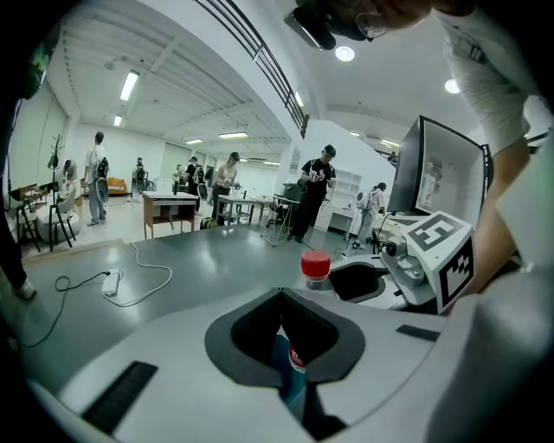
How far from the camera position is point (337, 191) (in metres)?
3.863

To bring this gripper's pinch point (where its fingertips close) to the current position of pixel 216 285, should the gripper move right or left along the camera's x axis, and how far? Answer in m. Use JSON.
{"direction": "left", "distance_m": 0.479}

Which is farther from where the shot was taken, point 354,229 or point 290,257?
point 354,229

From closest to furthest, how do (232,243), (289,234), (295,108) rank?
1. (232,243)
2. (289,234)
3. (295,108)

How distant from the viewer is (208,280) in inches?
34.62

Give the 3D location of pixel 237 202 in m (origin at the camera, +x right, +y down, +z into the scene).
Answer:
(-0.779, -0.400, 2.308)

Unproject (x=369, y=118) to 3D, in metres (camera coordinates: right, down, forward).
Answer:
(4.599, -5.509, 4.932)

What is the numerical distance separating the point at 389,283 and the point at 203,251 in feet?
4.858

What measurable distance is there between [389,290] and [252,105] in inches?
137.63

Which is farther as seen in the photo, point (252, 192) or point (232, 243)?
point (252, 192)

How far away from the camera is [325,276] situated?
134mm

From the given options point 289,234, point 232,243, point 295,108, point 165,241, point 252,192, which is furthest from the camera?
point 252,192

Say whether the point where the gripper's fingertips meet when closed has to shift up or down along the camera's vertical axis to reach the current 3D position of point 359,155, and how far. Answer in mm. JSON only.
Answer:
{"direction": "up", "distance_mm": 2214}

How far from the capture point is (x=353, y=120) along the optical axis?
5674 mm

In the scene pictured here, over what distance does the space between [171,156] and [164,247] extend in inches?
247.35

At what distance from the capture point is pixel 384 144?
611.7 cm

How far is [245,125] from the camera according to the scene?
135.20 inches

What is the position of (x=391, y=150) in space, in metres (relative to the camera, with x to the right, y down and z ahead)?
(6.842, -4.560, 6.014)

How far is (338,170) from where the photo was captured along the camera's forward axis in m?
3.779

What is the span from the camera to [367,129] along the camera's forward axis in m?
5.819

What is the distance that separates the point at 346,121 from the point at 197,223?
350.09 inches

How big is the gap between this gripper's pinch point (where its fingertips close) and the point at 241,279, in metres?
1.044

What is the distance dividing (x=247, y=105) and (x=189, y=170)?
2303 mm

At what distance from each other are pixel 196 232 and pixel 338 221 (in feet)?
12.178

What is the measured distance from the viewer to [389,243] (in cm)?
14.7

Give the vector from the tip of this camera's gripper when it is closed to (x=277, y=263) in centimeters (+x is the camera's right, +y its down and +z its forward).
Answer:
(-4.1, 38.3, 130.3)
